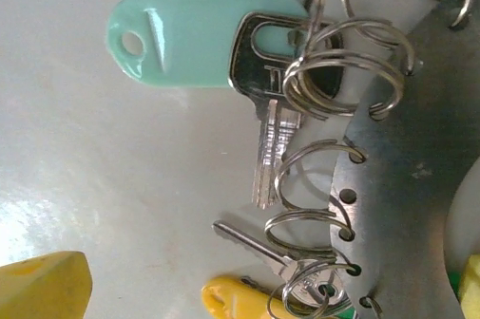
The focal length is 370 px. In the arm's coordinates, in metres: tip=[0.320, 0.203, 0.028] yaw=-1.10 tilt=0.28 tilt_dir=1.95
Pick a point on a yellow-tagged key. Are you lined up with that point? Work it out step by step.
Yellow-tagged key: pixel (252, 313)
Where the gripper would land: (288, 232)
Gap right in the image ~ -0.010 m
Gap up in the image ~ -0.033 m
Image right, in the arm's axes = (cos(yaw), sin(yaw)) = (cos(-1.10), sin(-1.10)) = (0.454, -0.891)
Image up, in the arm's axes = (-sin(yaw), cos(yaw)) = (0.891, 0.454)
Move = gap right * image right + gap up * image up = -0.010 * (0.454, -0.891) + (-0.033) * (0.891, 0.454) = (-0.034, -0.006) m
Goal = tip + move = (0.320, 0.203) + (-0.034, -0.006) = (0.286, 0.197) m
Length of the move = sqrt((-0.034)**2 + (-0.006)**2) = 0.035 m
Lined up (within 0.02 m)? 0.035 >= 0.02, so no
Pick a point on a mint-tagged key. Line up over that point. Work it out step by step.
Mint-tagged key: pixel (196, 33)
Where the gripper would land: (288, 232)
Gap right in the image ~ -0.024 m
Gap up in the image ~ 0.054 m
Image right, in the arm's axes = (cos(yaw), sin(yaw)) = (cos(-1.10), sin(-1.10)) = (0.454, -0.891)
Image up, in the arm's axes = (-sin(yaw), cos(yaw)) = (0.891, 0.454)
Move = gap right * image right + gap up * image up = -0.024 * (0.454, -0.891) + 0.054 * (0.891, 0.454) = (0.037, 0.046) m
Goal = tip + move = (0.320, 0.203) + (0.037, 0.046) = (0.357, 0.249) m
Length of the move = sqrt(0.037**2 + 0.046**2) = 0.059 m
Lined up already (within 0.02 m)? 0.059 >= 0.02, so no
